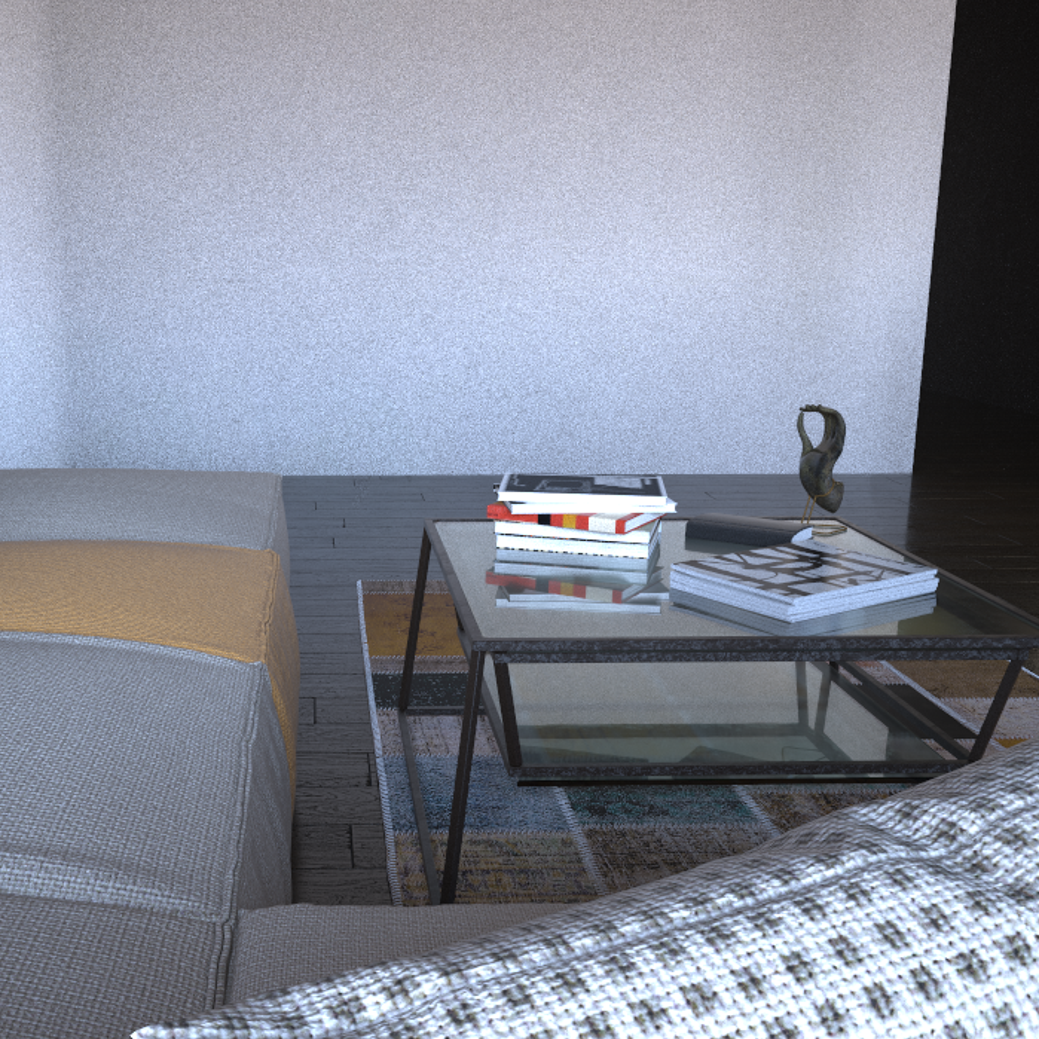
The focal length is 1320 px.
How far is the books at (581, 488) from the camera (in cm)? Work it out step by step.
Opposite edges: (497, 490), (666, 493)
Physical span ≈ 28.0 cm
Span in pixels = √((666 − 497)² + (493 − 490)²) = 169 px
Depth = focal length × physical span / span in pixels = 1320 × 28.0 / 169 = 218.7 cm
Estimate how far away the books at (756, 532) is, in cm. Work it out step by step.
Opposite edges: (685, 526), (810, 536)
Physical span ≈ 21.2 cm
Span in pixels = √((810 − 685)² + (536 − 526)²) = 125 px
Depth = focal length × physical span / span in pixels = 1320 × 21.2 / 125 = 223.9 cm
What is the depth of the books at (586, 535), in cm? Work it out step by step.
Opposite edges: (494, 532), (654, 531)
Physical span ≈ 26.9 cm
Span in pixels = √((654 − 494)² + (532 − 531)²) = 160 px
Depth = focal length × physical span / span in pixels = 1320 × 26.9 / 160 = 221.9 cm
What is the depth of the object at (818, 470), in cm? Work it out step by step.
Opposite edges: (805, 405), (810, 520)
Physical span ≈ 19.8 cm
Span in pixels = √((810 − 805)² + (520 − 405)²) = 115 px
Depth = focal length × physical span / span in pixels = 1320 × 19.8 / 115 = 227.3 cm
